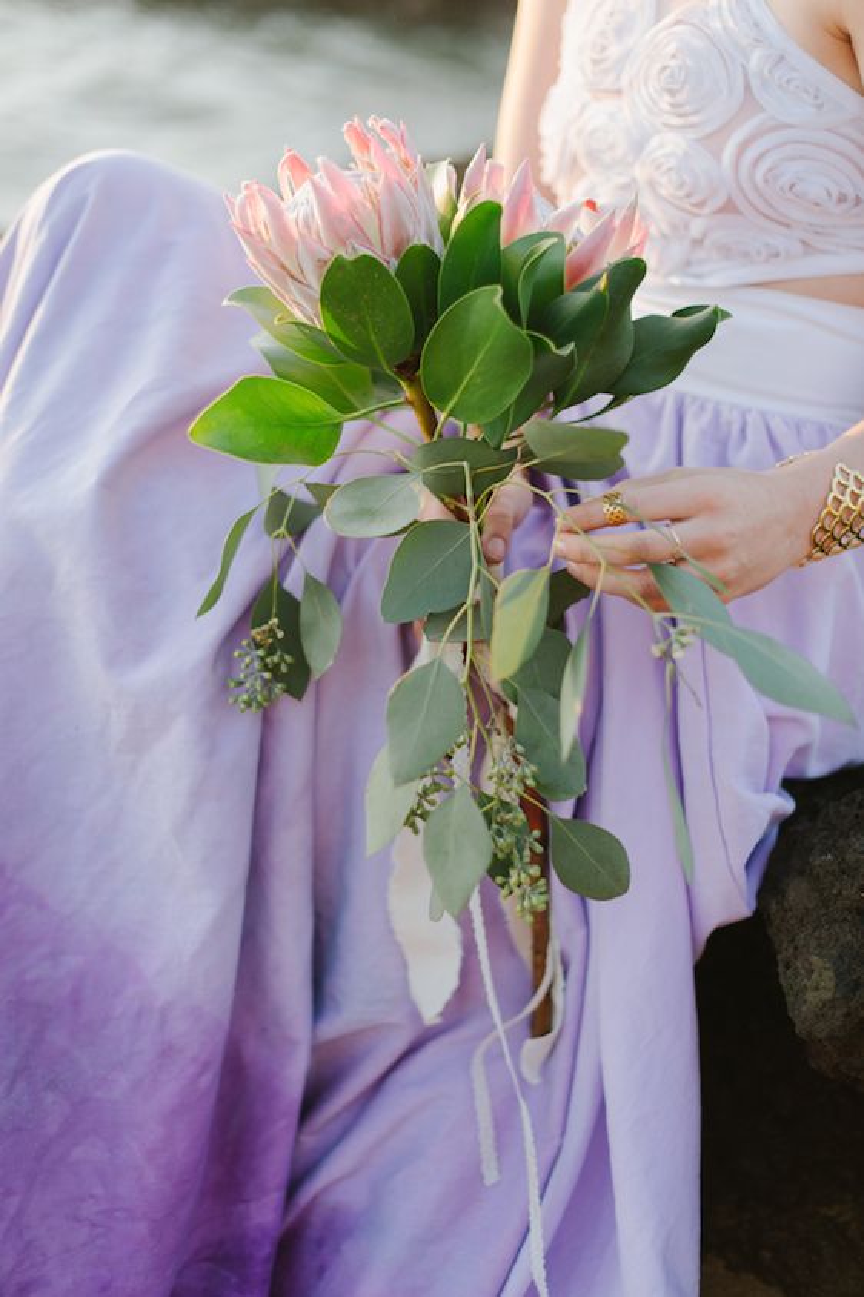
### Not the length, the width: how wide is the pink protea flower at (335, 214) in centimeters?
12 centimetres

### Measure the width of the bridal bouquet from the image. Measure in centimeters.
31 centimetres

